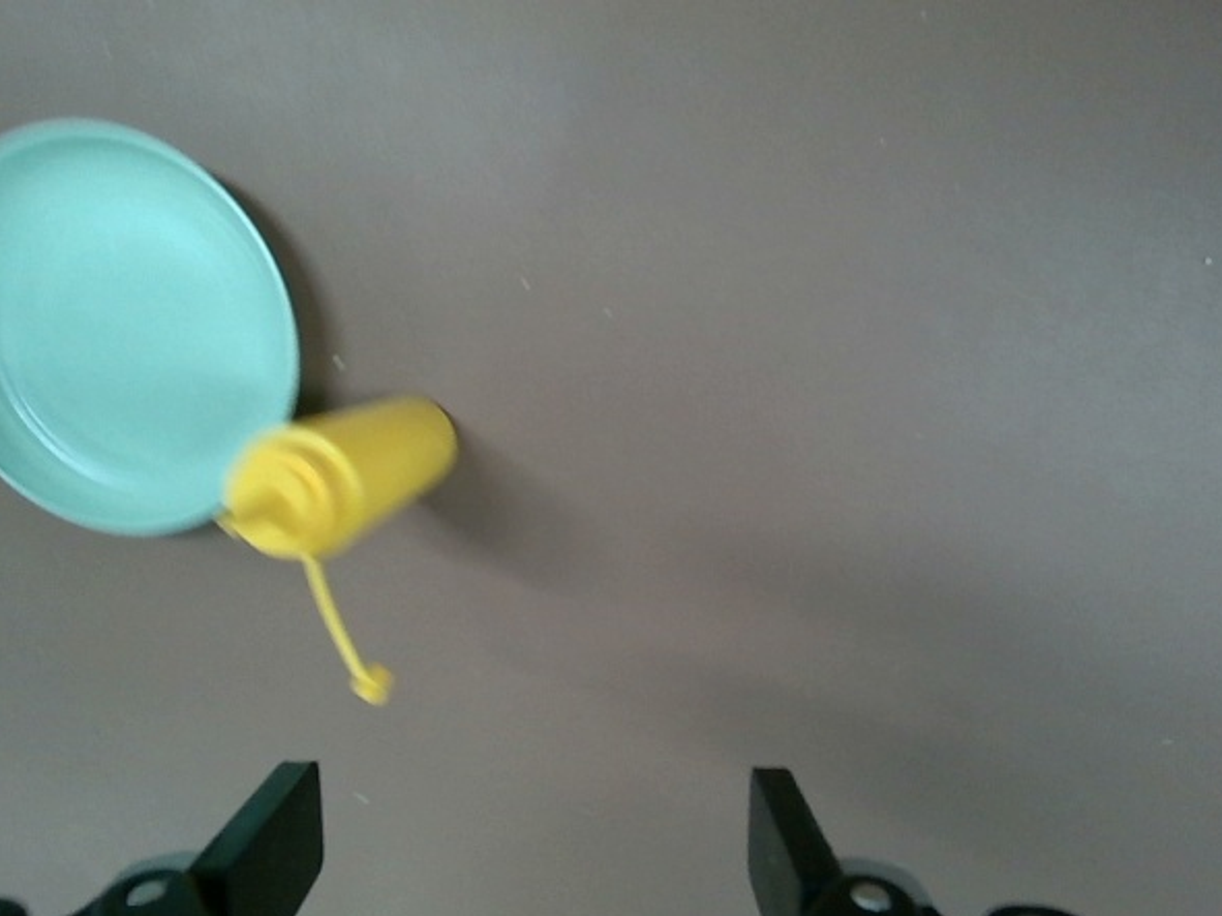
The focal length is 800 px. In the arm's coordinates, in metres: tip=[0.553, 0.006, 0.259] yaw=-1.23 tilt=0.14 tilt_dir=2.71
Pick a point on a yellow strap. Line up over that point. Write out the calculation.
Yellow strap: pixel (371, 681)
Where the gripper would land: (615, 509)
Offset right in the picture: about -0.085 m
Offset up in the picture: about -0.037 m
Picture right, in the arm's axes = (cos(yaw), sin(yaw)) = (cos(-1.23), sin(-1.23)) = (0.334, -0.942)
Picture up, in the arm's axes = (-sin(yaw), cos(yaw)) = (0.942, 0.334)
Move = offset right * picture right + offset up * picture up = -0.085 * (0.334, -0.942) + (-0.037) * (0.942, 0.334) = (-0.063, 0.068) m
Target = tip + move = (0.553, 0.006) + (-0.063, 0.068) = (0.490, 0.074) m
Length of the move = sqrt((-0.063)^2 + 0.068^2) = 0.093 m
Lined up before the move (within 0.02 m)? 0.093 >= 0.02, so no
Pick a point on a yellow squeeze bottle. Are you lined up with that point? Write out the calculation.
Yellow squeeze bottle: pixel (321, 480)
Where the gripper would land: (615, 509)
Offset right in the picture: about -0.091 m
Offset up in the picture: about 0.043 m
Picture right, in the arm's axes = (cos(yaw), sin(yaw)) = (cos(-1.23), sin(-1.23)) = (0.334, -0.942)
Picture up, in the arm's axes = (-sin(yaw), cos(yaw)) = (0.942, 0.334)
Move = offset right * picture right + offset up * picture up = -0.091 * (0.334, -0.942) + 0.043 * (0.942, 0.334) = (0.010, 0.100) m
Target = tip + move = (0.553, 0.006) + (0.010, 0.100) = (0.563, 0.106) m
Length of the move = sqrt(0.010^2 + 0.100^2) = 0.100 m
Lined up (within 0.02 m)? 0.100 >= 0.02, so no
